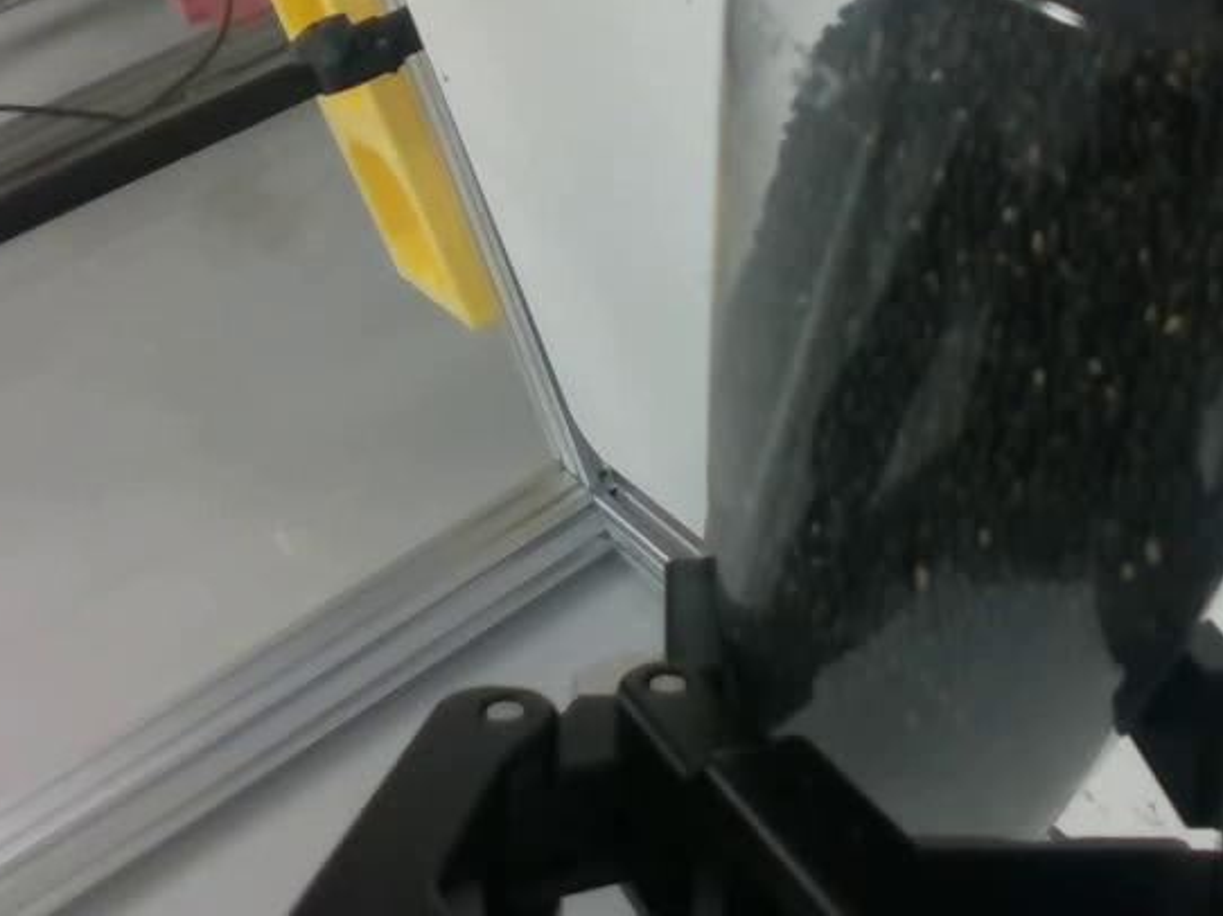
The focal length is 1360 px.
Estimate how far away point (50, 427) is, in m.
1.238
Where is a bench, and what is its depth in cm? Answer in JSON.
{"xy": [576, 104], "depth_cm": 55.3}
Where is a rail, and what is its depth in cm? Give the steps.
Location: (418, 626)
Edge pixels: (247, 656), (304, 750)
Size in pixels = √((304 - 247)² + (750 - 656)²) = 110 px
Real size ≈ 7.2 cm
Depth = focal length × real size / size in pixels = 1360 × 7.2 / 110 = 89.0 cm
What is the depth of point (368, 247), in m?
1.400
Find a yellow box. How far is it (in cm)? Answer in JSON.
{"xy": [384, 152], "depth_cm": 87.7}
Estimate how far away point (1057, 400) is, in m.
0.126
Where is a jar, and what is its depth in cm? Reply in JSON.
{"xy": [1050, 328], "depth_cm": 12.3}
